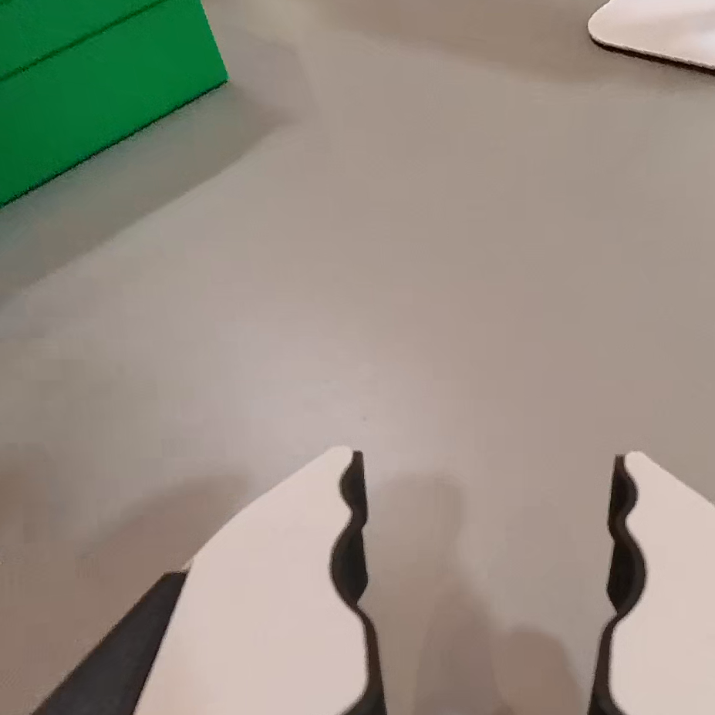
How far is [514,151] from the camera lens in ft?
1.066

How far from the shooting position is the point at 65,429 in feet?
0.927

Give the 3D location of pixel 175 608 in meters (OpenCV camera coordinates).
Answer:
(-0.025, 0.035, 0.087)

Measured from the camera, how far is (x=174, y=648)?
8.0 centimetres

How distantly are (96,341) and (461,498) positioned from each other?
196 mm

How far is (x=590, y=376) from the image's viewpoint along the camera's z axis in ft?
0.707

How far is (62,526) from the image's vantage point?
24.6 centimetres

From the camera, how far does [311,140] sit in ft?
1.271

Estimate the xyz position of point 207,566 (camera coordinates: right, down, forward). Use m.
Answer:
(-0.022, 0.032, 0.095)

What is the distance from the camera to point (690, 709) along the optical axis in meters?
0.059

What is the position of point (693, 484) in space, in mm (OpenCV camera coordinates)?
(104, 39, 173)

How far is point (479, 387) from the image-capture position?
228mm

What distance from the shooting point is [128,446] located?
0.868 ft
